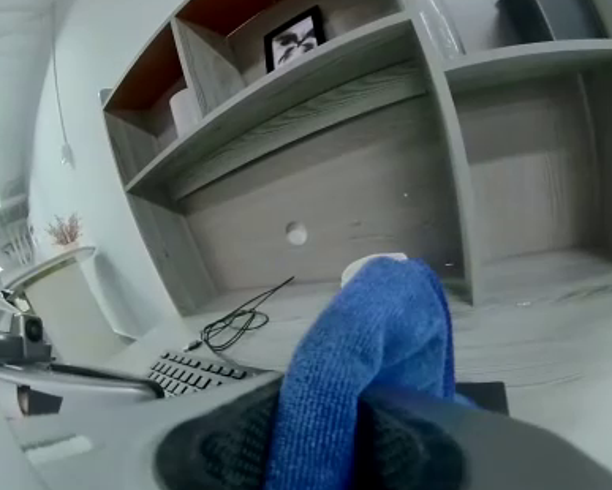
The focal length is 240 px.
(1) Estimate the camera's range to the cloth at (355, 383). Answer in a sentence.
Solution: The depth of the cloth at (355, 383) is 69 millimetres.
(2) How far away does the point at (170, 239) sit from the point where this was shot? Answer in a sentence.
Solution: The point at (170, 239) sits 563 millimetres from the camera.
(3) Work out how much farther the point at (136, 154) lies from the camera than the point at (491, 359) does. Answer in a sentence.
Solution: Behind the point at (491, 359), at a greater camera distance, sits the point at (136, 154), by 337 millimetres.
